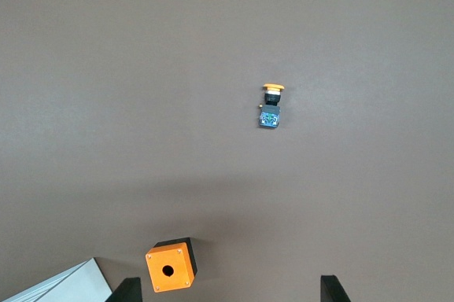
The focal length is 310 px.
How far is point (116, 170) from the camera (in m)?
0.608
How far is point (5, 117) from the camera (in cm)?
60.3
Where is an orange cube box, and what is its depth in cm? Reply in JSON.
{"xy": [171, 259], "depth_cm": 56.2}
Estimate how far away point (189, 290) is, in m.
0.637
